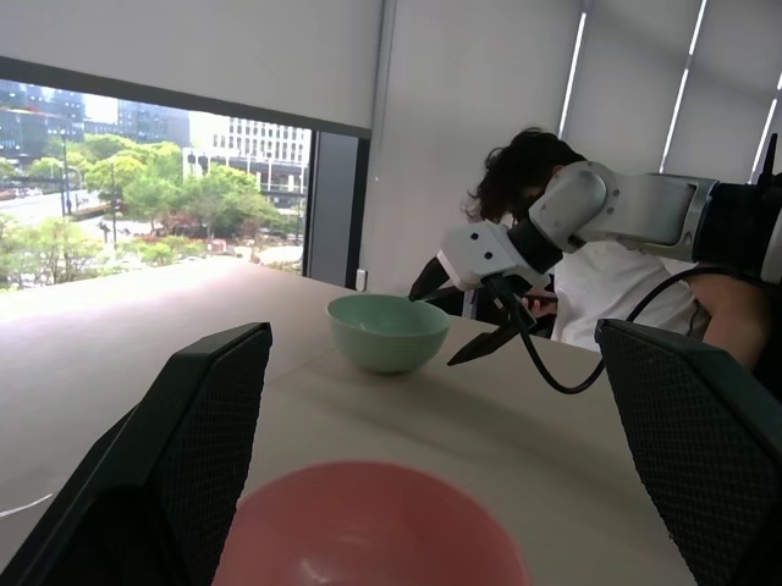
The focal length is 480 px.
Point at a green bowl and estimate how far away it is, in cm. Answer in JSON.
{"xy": [406, 341], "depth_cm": 46.0}
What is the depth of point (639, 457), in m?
0.09
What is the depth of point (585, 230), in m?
0.34
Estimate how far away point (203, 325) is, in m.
0.56
